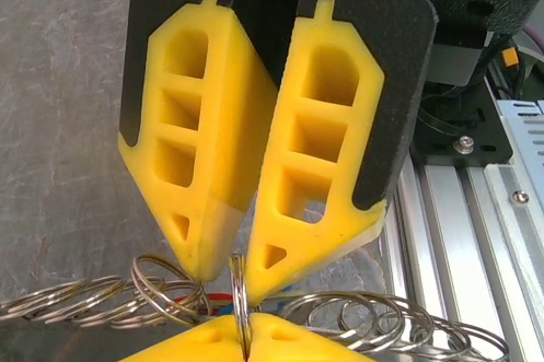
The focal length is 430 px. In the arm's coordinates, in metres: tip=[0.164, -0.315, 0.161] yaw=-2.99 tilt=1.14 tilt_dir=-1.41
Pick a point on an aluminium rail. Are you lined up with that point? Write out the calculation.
Aluminium rail: pixel (509, 209)
Going straight down, the gripper lands at: (246, 336)
Gap right in the picture ≈ 0.173 m
Gap up in the picture ≈ 0.135 m
Picture right, in the arm's axes = (cos(yaw), sin(yaw)) = (cos(-2.99), sin(-2.99)) = (-0.989, -0.151)
Picture up, in the arm's axes = (-sin(yaw), cos(yaw)) = (0.151, -0.989)
Move = gap right * picture right + gap up * picture up = 0.173 * (-0.989, -0.151) + 0.135 * (0.151, -0.989) = (-0.151, -0.160) m
Goal = tip + move = (0.164, -0.315) + (-0.151, -0.160) = (0.013, -0.475) m
Length of the move = sqrt((-0.151)^2 + (-0.160)^2) = 0.220 m
Lined up (within 0.02 m)? 0.220 >= 0.02, so no
